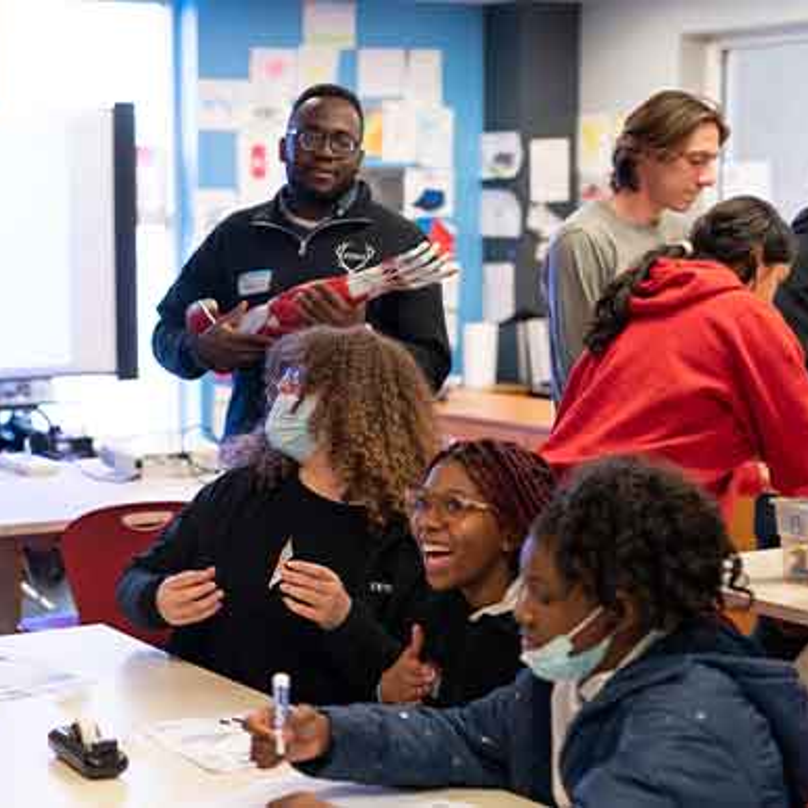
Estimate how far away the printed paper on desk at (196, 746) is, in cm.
231.4
